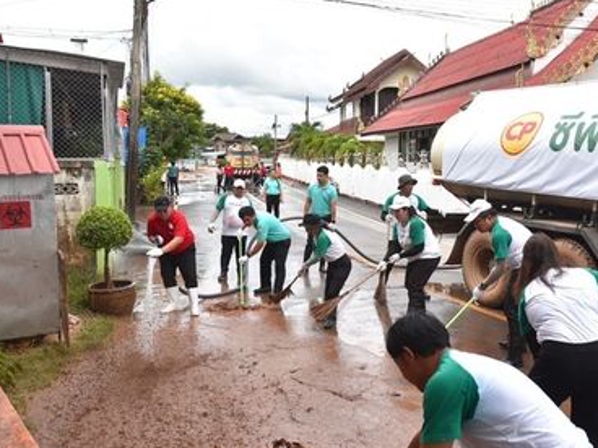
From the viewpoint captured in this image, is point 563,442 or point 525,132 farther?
point 525,132

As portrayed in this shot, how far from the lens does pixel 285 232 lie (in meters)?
8.78

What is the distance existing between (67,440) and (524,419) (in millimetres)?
3535

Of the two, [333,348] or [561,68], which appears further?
[561,68]

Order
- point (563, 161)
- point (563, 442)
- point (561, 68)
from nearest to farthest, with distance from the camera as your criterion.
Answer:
1. point (563, 442)
2. point (563, 161)
3. point (561, 68)

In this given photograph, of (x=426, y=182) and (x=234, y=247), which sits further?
(x=426, y=182)

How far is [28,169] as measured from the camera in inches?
242

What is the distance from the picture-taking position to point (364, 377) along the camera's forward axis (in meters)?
5.91

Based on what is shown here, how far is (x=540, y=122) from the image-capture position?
8007 mm

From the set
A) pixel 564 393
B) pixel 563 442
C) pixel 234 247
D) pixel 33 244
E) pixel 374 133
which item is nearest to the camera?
pixel 563 442

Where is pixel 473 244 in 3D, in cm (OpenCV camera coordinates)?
(236, 27, 893)

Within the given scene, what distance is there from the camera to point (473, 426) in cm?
207

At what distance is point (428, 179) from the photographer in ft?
60.4

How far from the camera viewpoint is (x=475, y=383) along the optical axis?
2021mm

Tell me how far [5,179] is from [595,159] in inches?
229

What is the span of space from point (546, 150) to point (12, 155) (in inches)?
222

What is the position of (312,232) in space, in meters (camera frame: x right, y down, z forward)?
(0.17, 0.11, 7.94)

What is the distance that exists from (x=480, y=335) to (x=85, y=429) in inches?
168

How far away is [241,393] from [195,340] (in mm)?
1718

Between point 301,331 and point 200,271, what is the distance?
404 centimetres

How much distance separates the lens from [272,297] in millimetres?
8692

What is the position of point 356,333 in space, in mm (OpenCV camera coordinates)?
(640, 1213, 7381)

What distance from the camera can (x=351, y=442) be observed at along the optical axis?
4.61m
